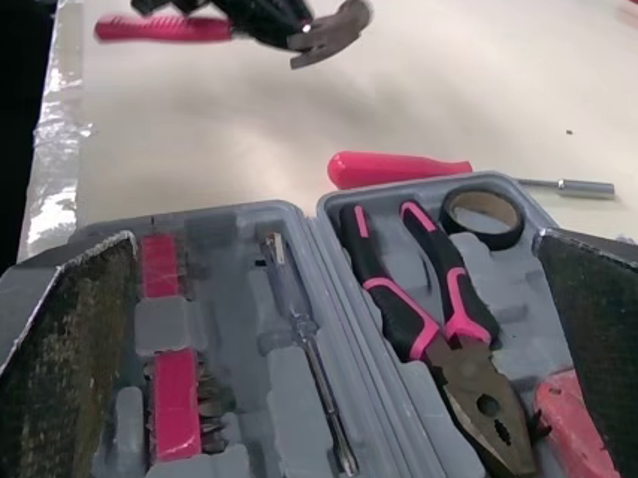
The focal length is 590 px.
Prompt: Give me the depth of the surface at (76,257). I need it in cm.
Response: The depth is 8cm.

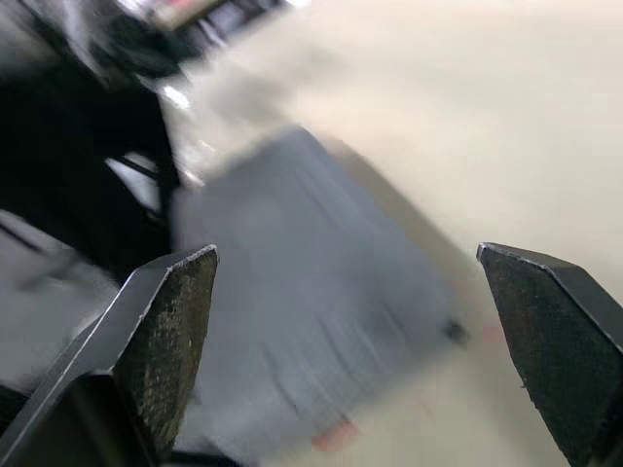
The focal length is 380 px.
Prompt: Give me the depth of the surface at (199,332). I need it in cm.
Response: The depth is 8cm.

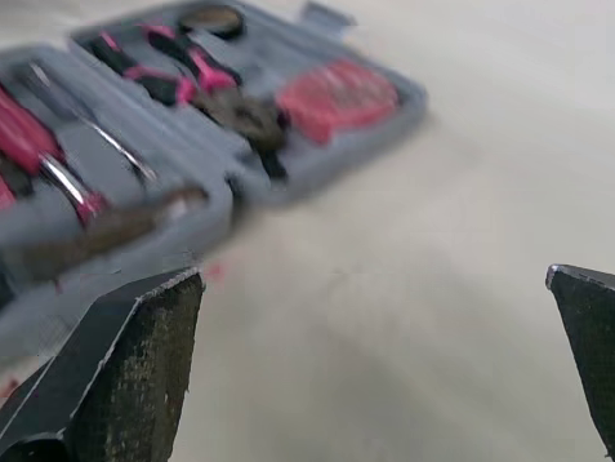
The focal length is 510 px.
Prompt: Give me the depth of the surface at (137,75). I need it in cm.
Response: The depth is 28cm.

